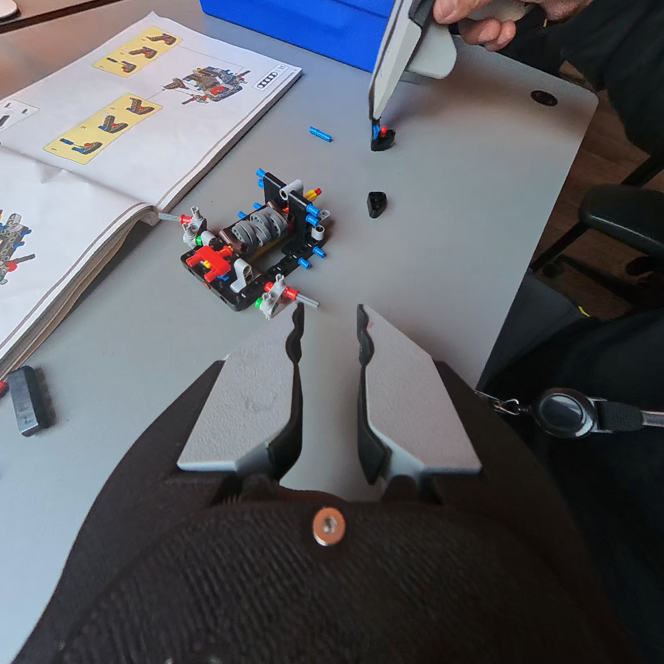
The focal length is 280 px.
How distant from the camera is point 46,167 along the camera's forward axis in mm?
203

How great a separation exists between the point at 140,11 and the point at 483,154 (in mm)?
456

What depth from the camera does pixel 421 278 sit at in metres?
0.215

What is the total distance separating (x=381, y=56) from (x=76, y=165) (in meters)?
0.276

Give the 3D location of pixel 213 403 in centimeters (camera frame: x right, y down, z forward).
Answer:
(-3.3, 2.0, 7.9)

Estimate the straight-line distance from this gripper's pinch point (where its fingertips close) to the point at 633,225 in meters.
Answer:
0.367

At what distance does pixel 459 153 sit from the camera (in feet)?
0.951

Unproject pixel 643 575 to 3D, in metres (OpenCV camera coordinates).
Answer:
(0.155, 0.121, 0.139)

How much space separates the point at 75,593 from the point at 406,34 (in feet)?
1.112

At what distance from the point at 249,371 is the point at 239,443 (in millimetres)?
26

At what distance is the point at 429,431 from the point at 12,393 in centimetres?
20.5

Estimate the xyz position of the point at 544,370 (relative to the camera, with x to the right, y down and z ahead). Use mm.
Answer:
(190, 34, 249)

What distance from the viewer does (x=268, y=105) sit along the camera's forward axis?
0.287 metres

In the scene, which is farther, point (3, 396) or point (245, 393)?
point (3, 396)

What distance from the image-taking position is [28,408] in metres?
0.142

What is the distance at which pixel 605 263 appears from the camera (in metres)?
1.173

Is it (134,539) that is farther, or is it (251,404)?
(251,404)

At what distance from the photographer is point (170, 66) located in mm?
297

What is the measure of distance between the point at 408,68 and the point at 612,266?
1453mm

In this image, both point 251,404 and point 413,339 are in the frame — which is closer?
point 251,404

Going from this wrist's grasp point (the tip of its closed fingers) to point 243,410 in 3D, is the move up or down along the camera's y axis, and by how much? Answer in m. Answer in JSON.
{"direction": "down", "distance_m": 0.037}

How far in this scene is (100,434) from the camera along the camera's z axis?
0.483ft

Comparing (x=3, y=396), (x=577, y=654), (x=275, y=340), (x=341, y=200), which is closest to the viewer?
(x=577, y=654)

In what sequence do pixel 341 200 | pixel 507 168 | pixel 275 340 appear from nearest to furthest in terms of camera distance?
pixel 275 340
pixel 341 200
pixel 507 168

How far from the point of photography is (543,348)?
29.4 centimetres

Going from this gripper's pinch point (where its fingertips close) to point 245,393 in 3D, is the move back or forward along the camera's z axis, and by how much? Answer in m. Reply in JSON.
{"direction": "back", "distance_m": 0.071}

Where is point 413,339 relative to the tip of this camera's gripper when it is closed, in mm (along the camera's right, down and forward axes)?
(56, 20, 40)
